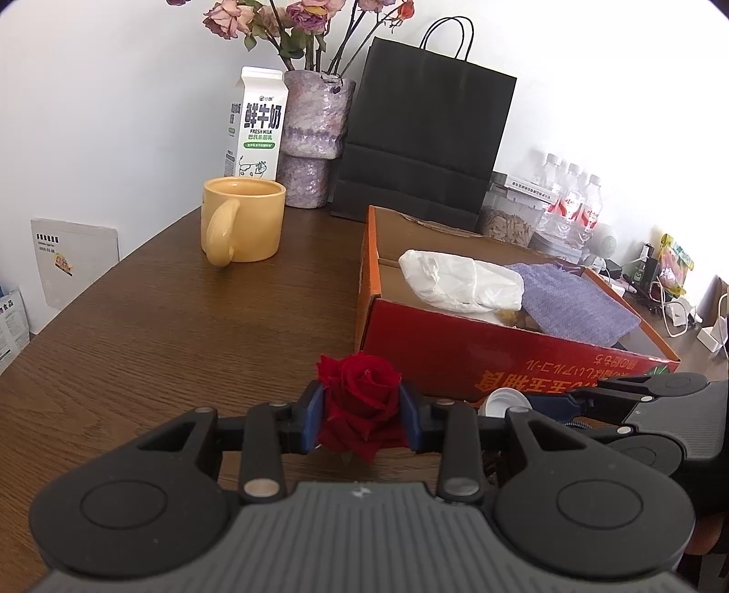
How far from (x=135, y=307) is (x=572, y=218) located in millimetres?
769

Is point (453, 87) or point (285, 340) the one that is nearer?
point (285, 340)

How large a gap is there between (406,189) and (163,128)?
1.779 feet

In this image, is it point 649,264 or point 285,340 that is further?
point 649,264

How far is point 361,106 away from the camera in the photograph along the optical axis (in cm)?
48.3

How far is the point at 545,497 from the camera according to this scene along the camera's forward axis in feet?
0.165

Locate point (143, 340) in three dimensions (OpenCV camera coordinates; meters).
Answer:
(-0.165, 0.027, 0.218)

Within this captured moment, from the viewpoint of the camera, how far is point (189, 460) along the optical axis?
0.064 metres

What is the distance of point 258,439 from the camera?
0.077 metres

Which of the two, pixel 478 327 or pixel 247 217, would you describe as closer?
pixel 478 327

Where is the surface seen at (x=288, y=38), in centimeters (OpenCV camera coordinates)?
(-11.8, -42.3, 41.0)

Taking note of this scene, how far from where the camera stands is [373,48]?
435mm

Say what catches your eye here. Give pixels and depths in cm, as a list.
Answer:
- desk (160, 329): 23.4 cm
- purple cloth pouch (574, 304): 27.6 cm
- red cardboard box (501, 356): 21.3 cm
- white bag (460, 281): 27.1 cm
- yellow mug (242, 219): 32.2 cm

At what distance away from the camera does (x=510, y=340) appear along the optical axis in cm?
20.5

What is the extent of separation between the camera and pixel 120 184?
633 millimetres

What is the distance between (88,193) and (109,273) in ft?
2.080

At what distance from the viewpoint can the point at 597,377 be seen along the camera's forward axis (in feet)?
0.743

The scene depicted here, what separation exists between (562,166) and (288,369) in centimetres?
68.4
